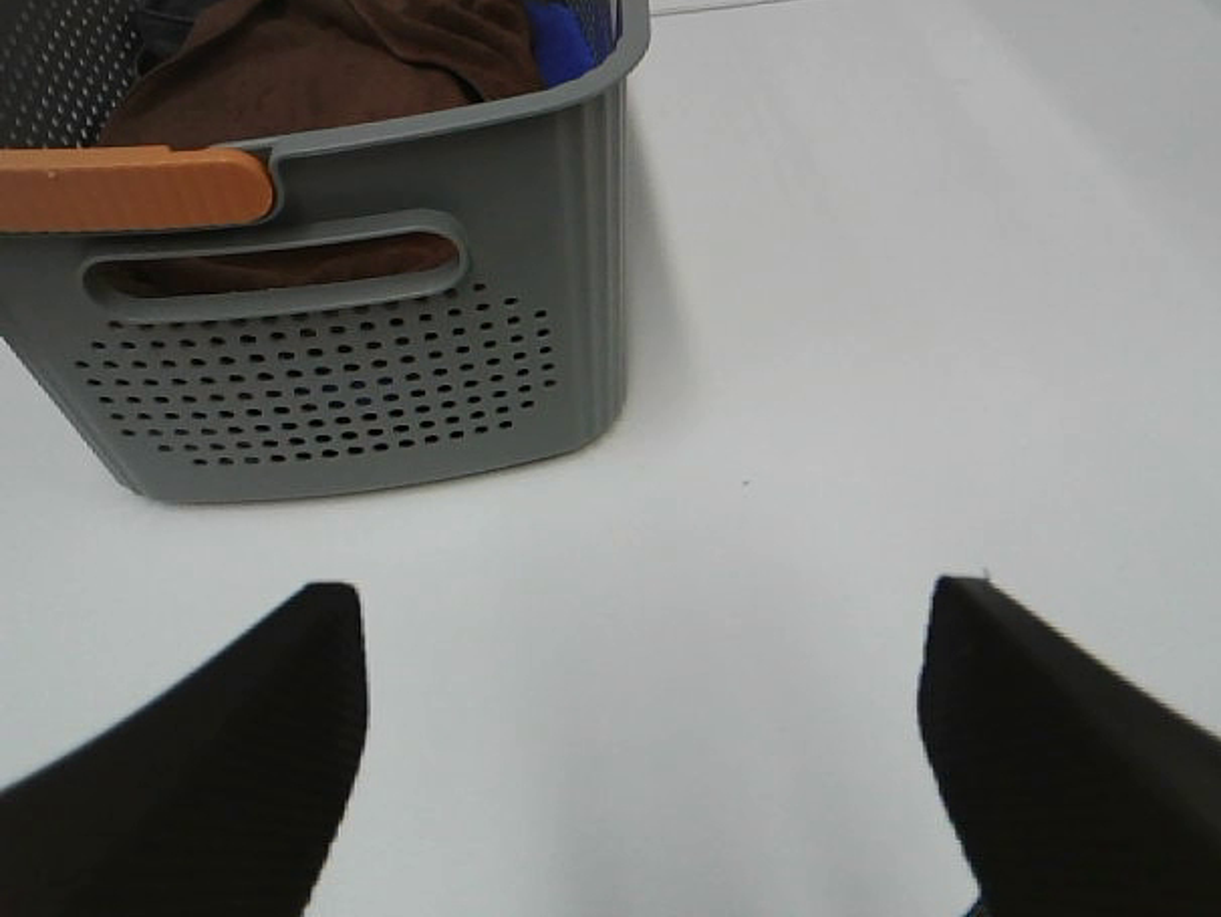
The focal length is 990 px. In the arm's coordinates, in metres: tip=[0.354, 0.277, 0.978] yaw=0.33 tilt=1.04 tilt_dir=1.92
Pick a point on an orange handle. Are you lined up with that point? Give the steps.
Orange handle: pixel (133, 188)
Spot straight below the gripper: below the image
Error right in the image: about -0.143 m
Error up in the image: about 0.172 m
Image right, in the arm's axes = (cos(yaw), sin(yaw)) = (cos(0.33), sin(0.33)) = (0.946, 0.324)
Image up, in the arm's axes = (-sin(yaw), cos(yaw)) = (-0.324, 0.946)
Move = error right * image right + error up * image up = -0.143 * (0.946, 0.324) + 0.172 * (-0.324, 0.946) = (-0.191, 0.116) m
New position = tip + move = (0.354, 0.277) + (-0.191, 0.116) = (0.163, 0.393) m
Length of the move = sqrt((-0.191)^2 + 0.116^2) = 0.223 m
Lined up (within 0.02 m)? 0.223 >= 0.02, so no
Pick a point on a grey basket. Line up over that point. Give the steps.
Grey basket: pixel (341, 373)
Spot straight below the gripper: below the image
Error right in the image: about -0.111 m
Error up in the image: about 0.185 m
Image right, in the arm's axes = (cos(yaw), sin(yaw)) = (cos(0.33), sin(0.33)) = (0.946, 0.324)
Image up, in the arm's axes = (-sin(yaw), cos(yaw)) = (-0.324, 0.946)
Move = error right * image right + error up * image up = -0.111 * (0.946, 0.324) + 0.185 * (-0.324, 0.946) = (-0.165, 0.139) m
New position = tip + move = (0.354, 0.277) + (-0.165, 0.139) = (0.189, 0.416) m
Length of the move = sqrt((-0.165)^2 + 0.139^2) = 0.216 m
Lined up to begin with (within 0.02 m)? 0.216 >= 0.02, so no
